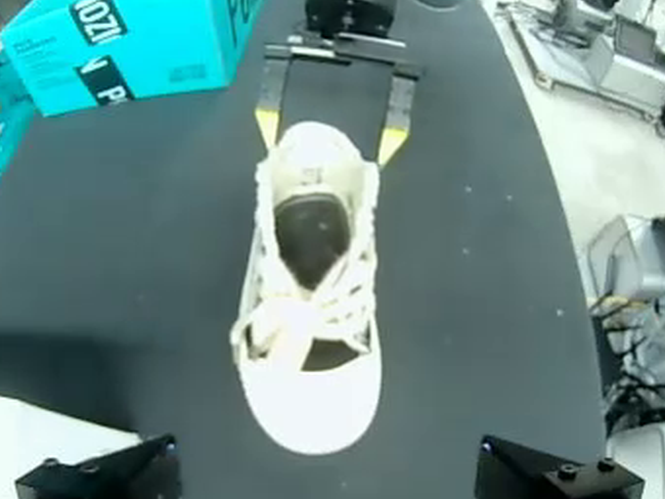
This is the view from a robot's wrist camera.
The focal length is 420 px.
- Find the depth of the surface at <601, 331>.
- about 939 millimetres
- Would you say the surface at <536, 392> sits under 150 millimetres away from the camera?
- nope
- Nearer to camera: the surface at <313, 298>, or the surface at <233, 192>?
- the surface at <313, 298>
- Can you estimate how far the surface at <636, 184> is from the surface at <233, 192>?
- about 1701 millimetres
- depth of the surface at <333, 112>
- about 438 millimetres
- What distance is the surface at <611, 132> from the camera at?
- about 1528 millimetres
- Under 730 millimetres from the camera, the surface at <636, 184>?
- nope
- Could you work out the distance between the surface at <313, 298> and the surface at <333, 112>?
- about 268 millimetres
